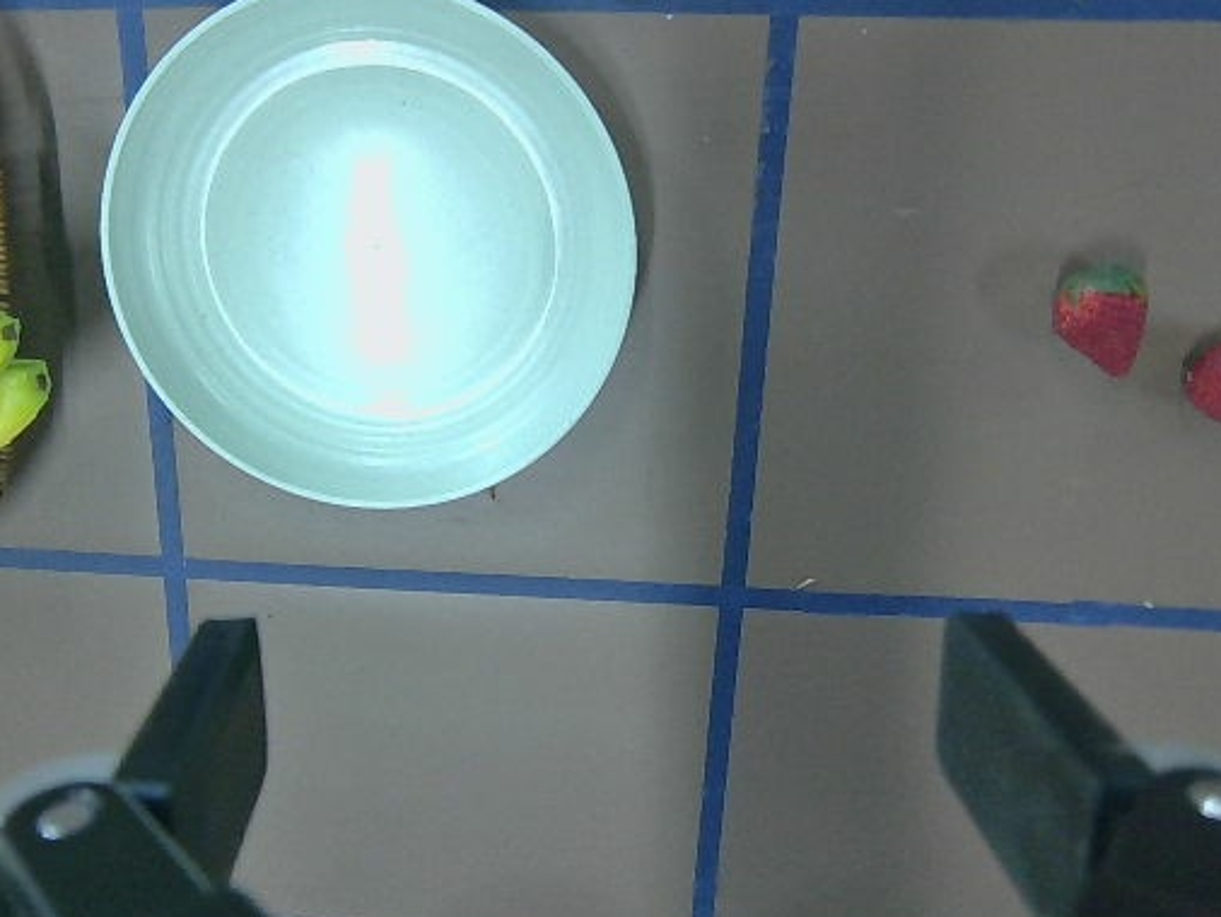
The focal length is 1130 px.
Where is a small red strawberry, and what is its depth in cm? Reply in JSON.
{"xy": [1103, 300], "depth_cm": 39.5}
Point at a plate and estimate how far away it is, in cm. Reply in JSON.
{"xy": [372, 252], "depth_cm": 43.1}
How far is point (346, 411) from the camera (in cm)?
44.8
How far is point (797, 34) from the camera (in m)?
0.401
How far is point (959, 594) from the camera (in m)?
0.463
